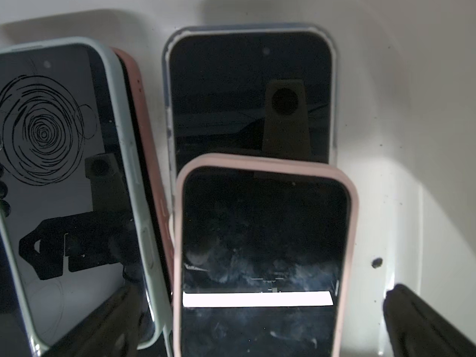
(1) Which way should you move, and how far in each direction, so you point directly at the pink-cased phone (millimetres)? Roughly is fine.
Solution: 2 mm left / 1 mm up
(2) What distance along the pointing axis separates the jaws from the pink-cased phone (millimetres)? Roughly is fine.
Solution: ~15 mm
